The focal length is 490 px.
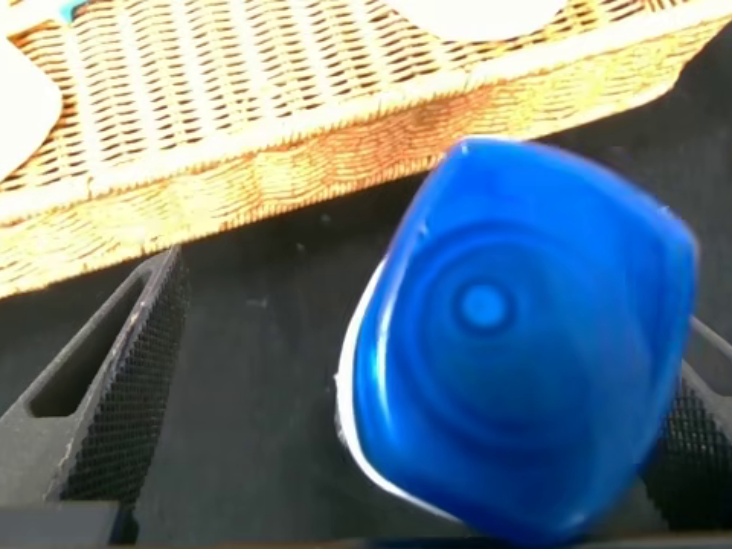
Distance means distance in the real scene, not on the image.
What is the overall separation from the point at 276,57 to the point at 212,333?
0.446 ft

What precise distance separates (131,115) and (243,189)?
82 millimetres

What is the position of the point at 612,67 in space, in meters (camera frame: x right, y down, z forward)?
(0.100, -0.084, 0.207)

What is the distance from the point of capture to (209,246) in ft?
0.72

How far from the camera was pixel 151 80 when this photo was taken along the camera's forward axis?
229mm

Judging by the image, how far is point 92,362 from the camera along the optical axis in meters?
0.08

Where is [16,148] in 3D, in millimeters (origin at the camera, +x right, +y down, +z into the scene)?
(-160, -58, 212)

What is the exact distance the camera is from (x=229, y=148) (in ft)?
0.53

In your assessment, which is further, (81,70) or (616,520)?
(81,70)

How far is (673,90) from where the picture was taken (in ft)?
0.82

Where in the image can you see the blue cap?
(516, 351)

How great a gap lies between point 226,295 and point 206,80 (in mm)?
105

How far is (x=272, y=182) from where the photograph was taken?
0.19 metres

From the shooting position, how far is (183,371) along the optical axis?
20.6 cm

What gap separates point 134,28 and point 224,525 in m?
0.23

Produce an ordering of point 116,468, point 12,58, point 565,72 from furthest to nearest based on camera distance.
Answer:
1. point 12,58
2. point 565,72
3. point 116,468

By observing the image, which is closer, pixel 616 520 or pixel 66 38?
pixel 616 520

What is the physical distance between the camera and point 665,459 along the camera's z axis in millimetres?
86
